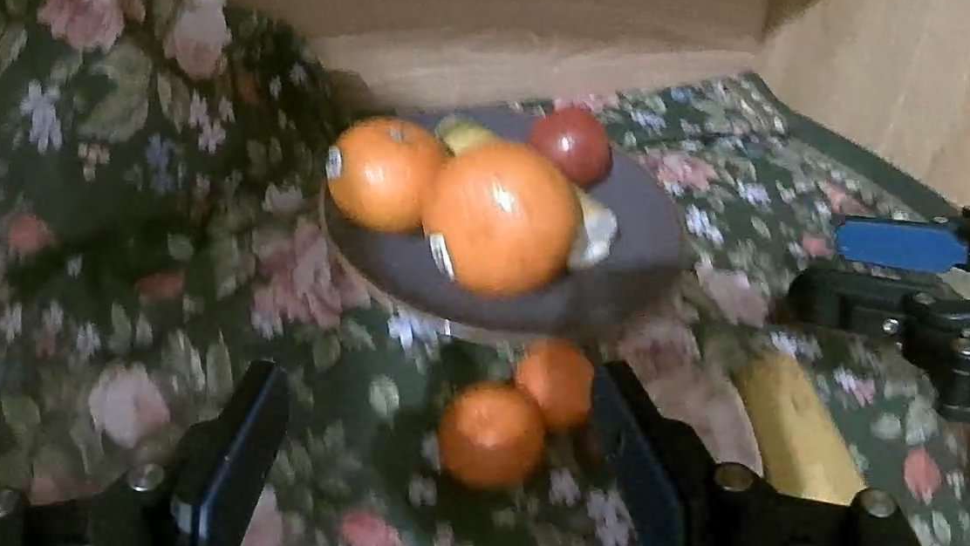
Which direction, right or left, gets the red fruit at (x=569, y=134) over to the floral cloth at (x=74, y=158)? left
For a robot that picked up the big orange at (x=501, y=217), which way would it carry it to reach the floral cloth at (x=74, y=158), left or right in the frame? left
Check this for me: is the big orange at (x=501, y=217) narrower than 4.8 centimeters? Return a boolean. False
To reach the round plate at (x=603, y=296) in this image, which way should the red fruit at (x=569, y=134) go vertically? down
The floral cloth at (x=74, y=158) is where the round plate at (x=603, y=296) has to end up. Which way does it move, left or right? left
